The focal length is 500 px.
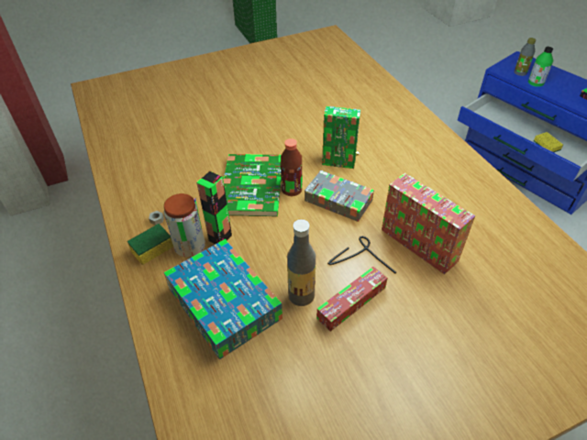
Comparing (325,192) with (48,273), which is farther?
(48,273)

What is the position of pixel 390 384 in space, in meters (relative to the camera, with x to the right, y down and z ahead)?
(0.189, 0.322, 0.968)

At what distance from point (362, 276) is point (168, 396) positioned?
47.2 cm

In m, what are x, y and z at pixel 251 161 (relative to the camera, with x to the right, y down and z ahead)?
(-0.118, -0.165, 1.406)

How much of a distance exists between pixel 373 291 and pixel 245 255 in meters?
0.321

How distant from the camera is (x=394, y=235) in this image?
47.77 inches

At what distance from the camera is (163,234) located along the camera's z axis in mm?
1192

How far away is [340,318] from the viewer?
104.5 cm

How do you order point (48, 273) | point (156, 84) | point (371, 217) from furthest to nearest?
point (48, 273)
point (156, 84)
point (371, 217)

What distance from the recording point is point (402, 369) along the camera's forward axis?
988mm

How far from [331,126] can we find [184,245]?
49.6cm

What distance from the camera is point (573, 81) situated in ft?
6.656

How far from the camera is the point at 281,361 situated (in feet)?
3.295

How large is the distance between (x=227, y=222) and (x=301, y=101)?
630mm

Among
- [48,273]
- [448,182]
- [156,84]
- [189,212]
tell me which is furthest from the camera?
[48,273]

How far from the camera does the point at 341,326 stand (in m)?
1.058

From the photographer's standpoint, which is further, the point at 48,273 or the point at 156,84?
the point at 48,273

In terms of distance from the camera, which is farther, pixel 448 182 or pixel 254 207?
pixel 448 182

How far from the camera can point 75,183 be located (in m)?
2.312

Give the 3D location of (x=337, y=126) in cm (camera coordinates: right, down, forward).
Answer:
(11.6, -24.7, 131.4)

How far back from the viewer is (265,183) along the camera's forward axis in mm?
1342

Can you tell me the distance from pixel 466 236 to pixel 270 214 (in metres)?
0.482

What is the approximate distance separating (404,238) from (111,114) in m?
1.033
